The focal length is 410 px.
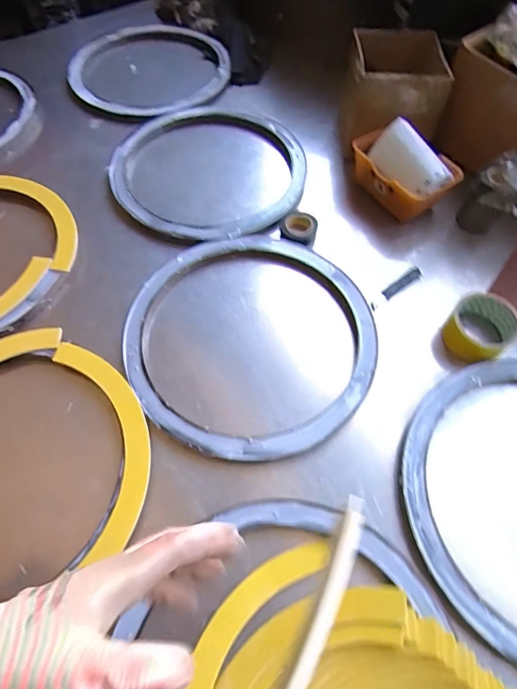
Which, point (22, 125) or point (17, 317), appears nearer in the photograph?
point (17, 317)

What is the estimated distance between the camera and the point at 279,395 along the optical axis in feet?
1.734

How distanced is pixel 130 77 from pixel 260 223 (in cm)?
54.1

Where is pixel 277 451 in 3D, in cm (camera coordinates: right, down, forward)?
(2.2, 12.5, 48.1)

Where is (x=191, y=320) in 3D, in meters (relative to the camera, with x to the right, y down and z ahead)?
(-0.096, -0.035, 0.588)

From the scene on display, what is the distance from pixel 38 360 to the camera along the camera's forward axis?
53.2 cm

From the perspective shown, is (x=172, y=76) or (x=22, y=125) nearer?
(x=22, y=125)

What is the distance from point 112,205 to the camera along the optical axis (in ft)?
2.302

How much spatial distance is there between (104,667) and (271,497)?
262 mm

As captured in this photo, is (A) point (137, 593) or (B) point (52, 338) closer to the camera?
(A) point (137, 593)

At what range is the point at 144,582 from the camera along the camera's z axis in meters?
0.248

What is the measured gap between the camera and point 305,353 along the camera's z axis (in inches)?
22.14

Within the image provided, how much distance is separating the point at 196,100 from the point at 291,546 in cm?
79.0

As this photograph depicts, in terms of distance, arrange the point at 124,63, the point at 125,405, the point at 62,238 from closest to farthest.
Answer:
1. the point at 125,405
2. the point at 62,238
3. the point at 124,63

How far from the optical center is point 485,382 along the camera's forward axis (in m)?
0.533

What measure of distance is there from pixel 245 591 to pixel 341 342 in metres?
0.322

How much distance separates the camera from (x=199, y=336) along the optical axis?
22.61 inches

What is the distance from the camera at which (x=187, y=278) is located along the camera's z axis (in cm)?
61.3

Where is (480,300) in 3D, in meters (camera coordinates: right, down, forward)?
(0.301, -0.060, 0.555)

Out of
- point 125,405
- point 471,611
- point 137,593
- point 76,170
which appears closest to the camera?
point 137,593

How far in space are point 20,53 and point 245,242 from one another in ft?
2.342

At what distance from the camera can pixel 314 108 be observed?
837 mm

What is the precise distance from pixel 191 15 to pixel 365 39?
1.576 ft
